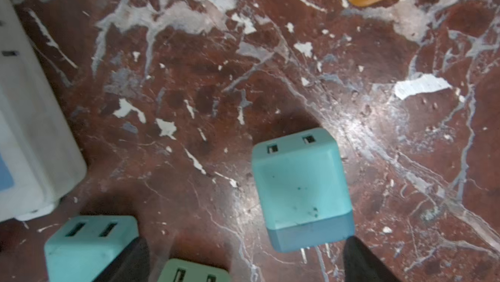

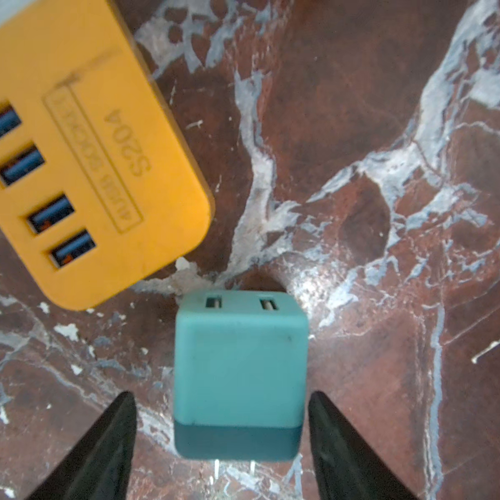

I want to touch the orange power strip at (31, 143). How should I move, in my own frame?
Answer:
0.045 metres to the left; 0.079 metres up; 0.010 metres forward
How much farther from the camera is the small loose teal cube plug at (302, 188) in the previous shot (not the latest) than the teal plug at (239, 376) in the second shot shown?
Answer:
0.034 metres
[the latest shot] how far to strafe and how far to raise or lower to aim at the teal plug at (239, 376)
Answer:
0.006 metres to the right; 0.020 metres up
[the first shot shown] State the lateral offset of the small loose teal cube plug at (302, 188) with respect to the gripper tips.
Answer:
0.027 metres to the right
